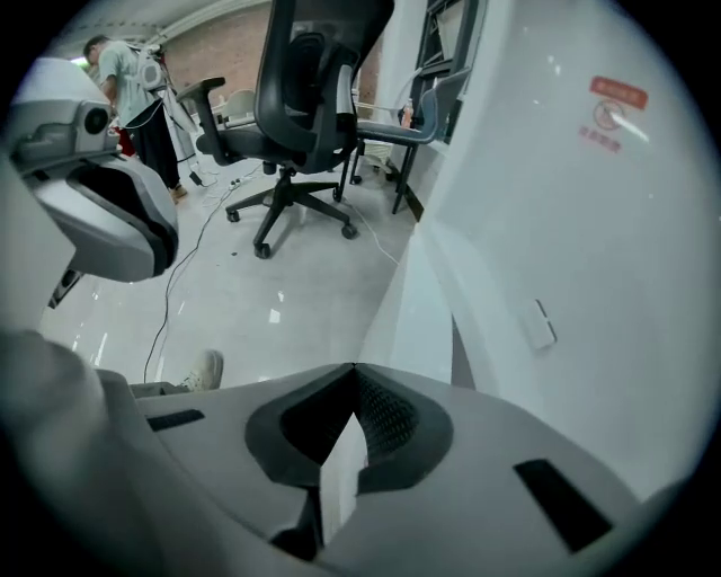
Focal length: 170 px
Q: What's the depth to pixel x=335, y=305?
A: It's about 0.565 m away.
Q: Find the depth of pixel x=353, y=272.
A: It's about 0.657 m away.
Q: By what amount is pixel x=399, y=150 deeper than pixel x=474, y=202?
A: The gap is 1.053 m.
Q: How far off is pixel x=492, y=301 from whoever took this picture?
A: Pixel x=492, y=301 sits about 0.107 m away.
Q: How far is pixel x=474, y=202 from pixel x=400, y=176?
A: approx 1.239 m
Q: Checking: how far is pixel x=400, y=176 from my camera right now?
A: 1.110 m.
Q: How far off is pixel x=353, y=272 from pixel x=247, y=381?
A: 0.510 m or so.
